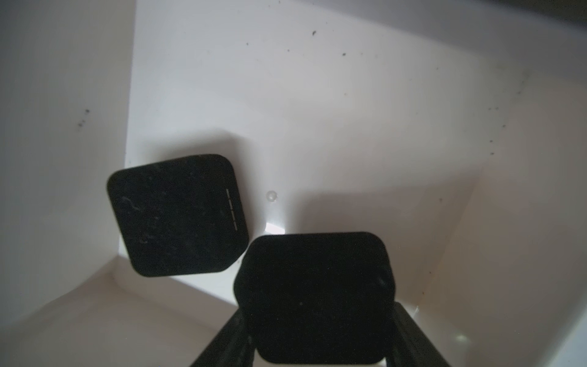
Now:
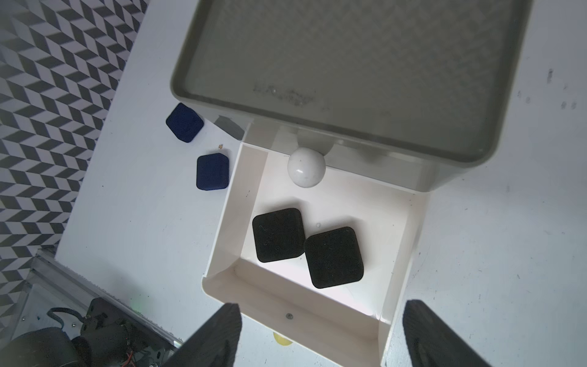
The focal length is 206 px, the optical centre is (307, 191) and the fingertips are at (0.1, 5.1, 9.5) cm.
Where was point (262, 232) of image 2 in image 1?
[132, 214]
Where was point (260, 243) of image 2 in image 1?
[132, 237]
